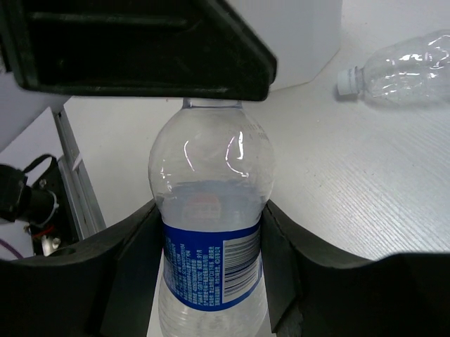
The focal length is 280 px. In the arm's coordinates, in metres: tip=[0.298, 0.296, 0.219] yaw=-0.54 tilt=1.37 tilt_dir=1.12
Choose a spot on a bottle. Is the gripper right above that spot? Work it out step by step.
Bottle: pixel (211, 161)
Going straight down, the gripper lands at: (213, 203)
Error right in the image ≈ 0.015 m
Error up in the image ≈ 0.007 m
Image right, in the arm's axes = (cos(yaw), sin(yaw)) = (cos(-0.54), sin(-0.54)) = (0.858, -0.514)
Image up, in the arm's axes = (-sin(yaw), cos(yaw)) = (0.514, 0.858)
Move = error right · image right + error up · image up = 0.015 · (0.858, -0.514) + 0.007 · (0.514, 0.858) = (0.016, -0.002) m
Target = tip + move = (0.298, 0.296) + (0.016, -0.002) = (0.314, 0.294) m
Distance to move = √(0.016² + (-0.002)²) = 0.016 m
Lined up (within 0.02 m)? 0.016 < 0.02, so yes
